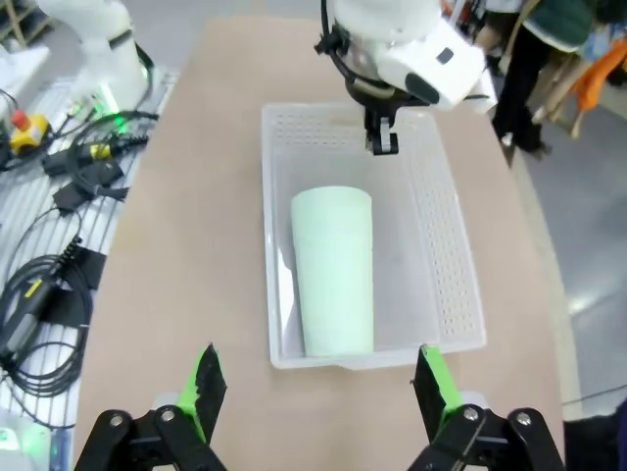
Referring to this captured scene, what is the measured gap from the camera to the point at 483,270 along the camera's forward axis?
43.9 cm

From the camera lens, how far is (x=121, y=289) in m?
0.36

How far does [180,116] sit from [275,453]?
0.48 meters

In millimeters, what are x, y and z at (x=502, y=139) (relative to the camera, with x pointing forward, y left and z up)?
(1866, -1103, 631)

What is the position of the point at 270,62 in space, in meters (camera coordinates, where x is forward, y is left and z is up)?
(0.584, 0.085, 0.332)

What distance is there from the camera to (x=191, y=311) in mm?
366

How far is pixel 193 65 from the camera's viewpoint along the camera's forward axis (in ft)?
1.84

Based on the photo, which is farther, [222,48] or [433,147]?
[222,48]

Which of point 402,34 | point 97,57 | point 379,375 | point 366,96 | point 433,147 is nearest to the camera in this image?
point 402,34

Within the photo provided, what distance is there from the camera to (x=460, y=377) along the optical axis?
36.7cm

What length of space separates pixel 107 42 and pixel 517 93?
1.82 metres

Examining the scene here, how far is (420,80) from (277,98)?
1.147 feet

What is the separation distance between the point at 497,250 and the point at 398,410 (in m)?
0.26

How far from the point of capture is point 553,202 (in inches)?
68.00

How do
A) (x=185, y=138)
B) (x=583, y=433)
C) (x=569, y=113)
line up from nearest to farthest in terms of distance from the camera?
(x=185, y=138) → (x=583, y=433) → (x=569, y=113)

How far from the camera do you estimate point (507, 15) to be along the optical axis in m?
1.45

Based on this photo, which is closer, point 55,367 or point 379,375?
point 379,375

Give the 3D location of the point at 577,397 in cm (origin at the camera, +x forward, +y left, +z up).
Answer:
(119.3, -117.4, -68.6)

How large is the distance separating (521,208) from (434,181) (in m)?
0.21

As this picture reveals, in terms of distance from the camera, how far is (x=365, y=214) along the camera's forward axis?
0.34 m

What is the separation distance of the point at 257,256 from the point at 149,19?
104.79 inches

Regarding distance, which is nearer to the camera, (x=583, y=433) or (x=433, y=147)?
(x=433, y=147)

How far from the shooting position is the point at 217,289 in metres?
0.38
